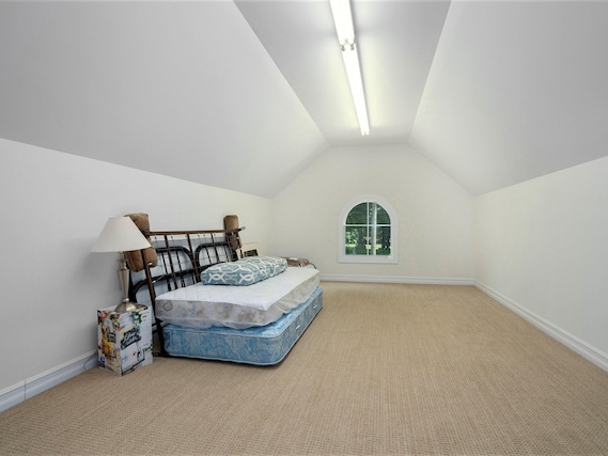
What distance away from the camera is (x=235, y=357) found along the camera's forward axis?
8.62 ft

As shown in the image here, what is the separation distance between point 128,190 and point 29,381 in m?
1.65

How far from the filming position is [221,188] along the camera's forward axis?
469 cm

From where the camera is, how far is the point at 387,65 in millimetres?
3114

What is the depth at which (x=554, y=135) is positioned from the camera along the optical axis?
8.73ft

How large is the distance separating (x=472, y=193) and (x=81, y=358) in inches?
247

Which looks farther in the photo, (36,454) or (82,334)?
(82,334)

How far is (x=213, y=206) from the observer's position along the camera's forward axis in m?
4.46

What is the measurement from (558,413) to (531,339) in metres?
1.48

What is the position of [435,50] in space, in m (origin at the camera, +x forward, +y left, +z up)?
(2.84, -1.24, 1.67)

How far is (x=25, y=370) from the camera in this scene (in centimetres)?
213

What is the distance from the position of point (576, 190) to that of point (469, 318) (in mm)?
1863

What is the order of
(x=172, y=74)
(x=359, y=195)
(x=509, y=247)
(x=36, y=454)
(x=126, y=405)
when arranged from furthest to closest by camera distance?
(x=359, y=195) → (x=509, y=247) → (x=172, y=74) → (x=126, y=405) → (x=36, y=454)

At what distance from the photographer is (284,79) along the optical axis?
11.3 ft

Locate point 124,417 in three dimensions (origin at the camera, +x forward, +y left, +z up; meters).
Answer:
(1.90, 1.09, -1.16)

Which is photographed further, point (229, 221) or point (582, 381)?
point (229, 221)

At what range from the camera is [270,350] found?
2533 millimetres

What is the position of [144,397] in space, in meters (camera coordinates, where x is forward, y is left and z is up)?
(2.11, 1.08, -1.15)

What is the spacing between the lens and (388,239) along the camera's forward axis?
6.29 metres

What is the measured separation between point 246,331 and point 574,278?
3.09m

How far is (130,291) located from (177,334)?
0.63m

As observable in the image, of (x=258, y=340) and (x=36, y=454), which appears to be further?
(x=258, y=340)

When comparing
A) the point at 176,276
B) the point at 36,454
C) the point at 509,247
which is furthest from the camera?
the point at 509,247
